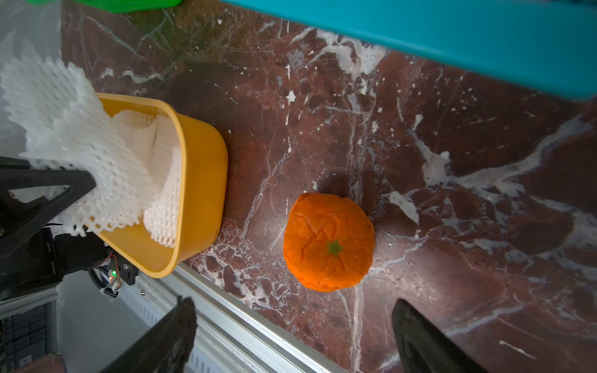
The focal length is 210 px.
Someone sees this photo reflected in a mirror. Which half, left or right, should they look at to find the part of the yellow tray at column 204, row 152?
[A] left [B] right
[B] right
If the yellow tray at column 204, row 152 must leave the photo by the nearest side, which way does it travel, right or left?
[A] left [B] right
[A] left
